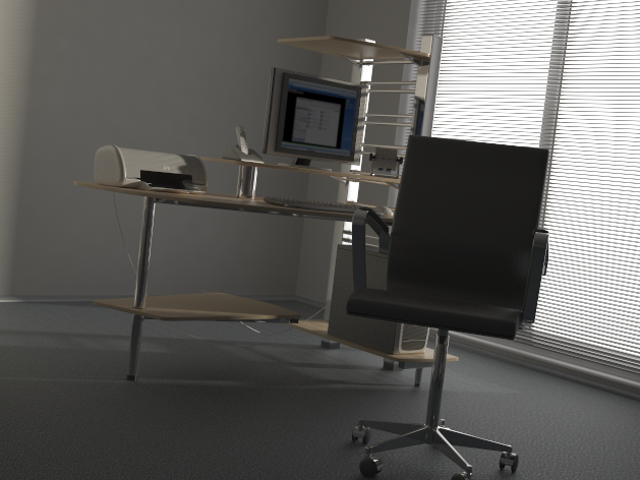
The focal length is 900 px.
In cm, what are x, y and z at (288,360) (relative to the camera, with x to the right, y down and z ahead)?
(-14, 56, 419)

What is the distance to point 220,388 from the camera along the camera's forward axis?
11.6 ft

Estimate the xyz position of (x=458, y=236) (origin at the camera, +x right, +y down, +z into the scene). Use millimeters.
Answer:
(460, -12, 2981)

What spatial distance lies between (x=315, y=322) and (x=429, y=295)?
1528mm

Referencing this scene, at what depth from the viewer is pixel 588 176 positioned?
4623 mm

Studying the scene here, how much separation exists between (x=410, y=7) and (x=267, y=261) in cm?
188

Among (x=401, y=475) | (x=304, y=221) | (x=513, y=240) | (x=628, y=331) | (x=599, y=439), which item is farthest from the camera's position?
(x=304, y=221)

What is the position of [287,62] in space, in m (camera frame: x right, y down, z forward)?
(-0.21, -1.16, 5.90)

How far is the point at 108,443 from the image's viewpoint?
8.99ft

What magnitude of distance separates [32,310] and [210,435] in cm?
216

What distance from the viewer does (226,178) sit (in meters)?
5.72

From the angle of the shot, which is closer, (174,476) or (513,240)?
(174,476)

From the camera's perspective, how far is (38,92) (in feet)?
16.1

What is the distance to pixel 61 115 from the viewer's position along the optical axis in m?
5.00

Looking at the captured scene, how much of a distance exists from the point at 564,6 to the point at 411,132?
1.21m

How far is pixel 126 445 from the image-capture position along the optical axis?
2.74m

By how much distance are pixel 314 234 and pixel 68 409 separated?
10.4 ft

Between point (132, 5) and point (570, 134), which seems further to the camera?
point (132, 5)

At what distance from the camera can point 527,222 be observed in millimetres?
2935

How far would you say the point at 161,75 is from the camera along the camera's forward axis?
210 inches

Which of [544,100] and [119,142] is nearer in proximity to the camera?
[544,100]

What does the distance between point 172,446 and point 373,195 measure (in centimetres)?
309

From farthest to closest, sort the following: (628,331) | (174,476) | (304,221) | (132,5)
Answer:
(304,221), (132,5), (628,331), (174,476)
